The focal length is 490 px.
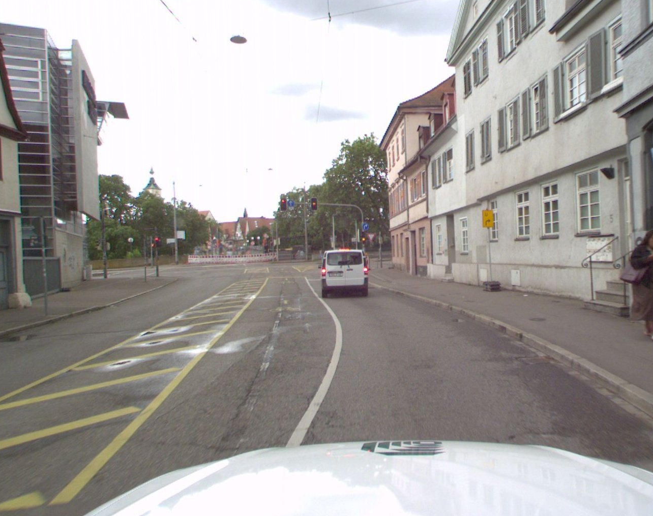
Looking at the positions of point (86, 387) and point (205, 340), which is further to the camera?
point (205, 340)

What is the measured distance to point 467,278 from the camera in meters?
21.4

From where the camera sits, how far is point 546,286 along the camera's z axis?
14.1 metres

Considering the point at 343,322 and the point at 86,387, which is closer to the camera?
the point at 86,387

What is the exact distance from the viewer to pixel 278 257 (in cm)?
6442

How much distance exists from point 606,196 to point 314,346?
311 inches

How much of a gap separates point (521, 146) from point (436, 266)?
12.6 meters

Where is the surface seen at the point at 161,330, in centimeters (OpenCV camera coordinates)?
(-368, 165, 1209)

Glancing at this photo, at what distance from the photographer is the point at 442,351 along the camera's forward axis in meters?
7.70

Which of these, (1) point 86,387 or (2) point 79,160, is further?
(2) point 79,160

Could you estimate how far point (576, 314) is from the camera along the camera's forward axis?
9.82m

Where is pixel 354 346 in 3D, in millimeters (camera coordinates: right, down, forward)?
(549, 1504, 8507)

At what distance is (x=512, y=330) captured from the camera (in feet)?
28.9

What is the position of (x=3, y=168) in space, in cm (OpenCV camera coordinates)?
(-1179, -333, 2036)

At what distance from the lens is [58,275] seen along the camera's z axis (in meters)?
30.9

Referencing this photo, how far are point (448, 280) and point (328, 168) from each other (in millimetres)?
45188

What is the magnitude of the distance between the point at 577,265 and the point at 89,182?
34.5 meters

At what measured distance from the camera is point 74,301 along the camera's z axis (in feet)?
78.9

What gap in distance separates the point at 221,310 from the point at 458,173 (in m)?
12.4

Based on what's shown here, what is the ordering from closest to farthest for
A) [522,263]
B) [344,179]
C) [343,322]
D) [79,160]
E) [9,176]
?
[343,322]
[522,263]
[9,176]
[79,160]
[344,179]

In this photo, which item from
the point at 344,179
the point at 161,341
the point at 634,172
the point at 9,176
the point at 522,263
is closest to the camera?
the point at 634,172

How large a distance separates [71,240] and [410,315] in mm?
30891

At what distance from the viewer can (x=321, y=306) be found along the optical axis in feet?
52.6
